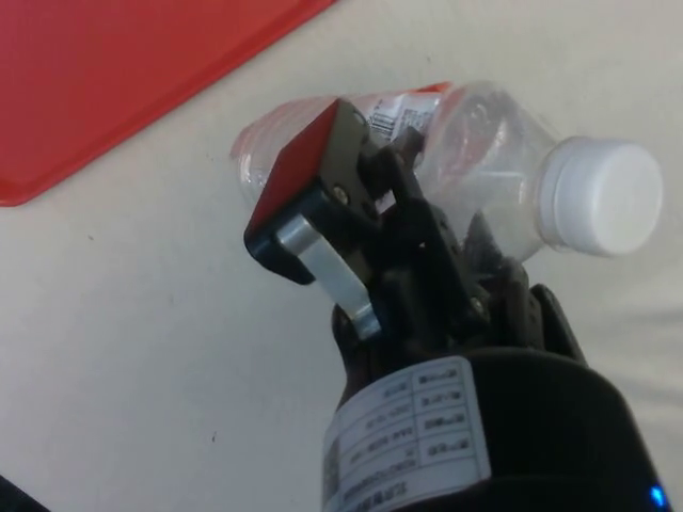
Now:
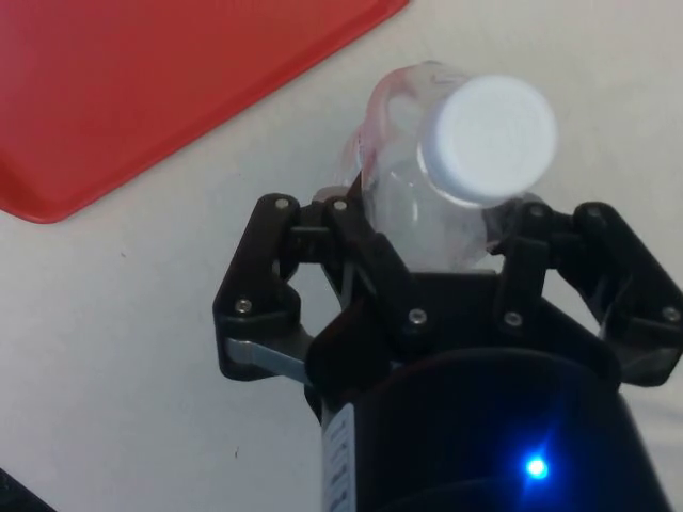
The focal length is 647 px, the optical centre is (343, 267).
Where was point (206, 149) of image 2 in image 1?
[171, 128]
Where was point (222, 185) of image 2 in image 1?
[189, 165]
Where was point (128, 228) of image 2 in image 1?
[94, 211]
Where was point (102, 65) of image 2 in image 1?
[61, 42]
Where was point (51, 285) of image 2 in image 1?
[18, 269]
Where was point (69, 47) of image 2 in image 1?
[27, 23]
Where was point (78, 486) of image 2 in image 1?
[53, 474]
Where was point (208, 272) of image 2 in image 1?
[178, 255]
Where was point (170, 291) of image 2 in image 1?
[139, 275]
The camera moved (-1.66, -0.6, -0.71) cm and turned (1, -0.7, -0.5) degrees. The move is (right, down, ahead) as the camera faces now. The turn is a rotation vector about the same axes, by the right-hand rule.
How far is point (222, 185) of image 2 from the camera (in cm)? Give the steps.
Match in image 1: (189, 165)
Lens distortion: small
Without the rotation = (189, 165) rotated by (-1, 0.7, 0.5) degrees = (199, 176)
Parallax in x = 199 - 222 = -23 px
Pixels from centre = 199 - 343 = -144 px
Depth = (focal length * move right - pixels from centre * move ahead) / parallax = (647 * (-1.66) - (-144) * (-0.71)) / (-23) = (-1074.02 - 102.24) / (-23) = -1176.26 / (-23) = 51.1 cm
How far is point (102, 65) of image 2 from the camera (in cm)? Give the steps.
Match in image 1: (61, 42)
Lens distortion: small
Without the rotation = (61, 42) rotated by (-1, 0.7, 0.5) degrees = (74, 53)
Parallax in x = 74 - 102 = -28 px
Pixels from centre = 74 - 343 = -269 px
Depth = (focal length * move right - pixels from centre * move ahead) / parallax = (647 * (-1.66) - (-269) * (-0.71)) / (-28) = (-1074.02 - 190.99) / (-28) = -1265.01 / (-28) = 45.2 cm
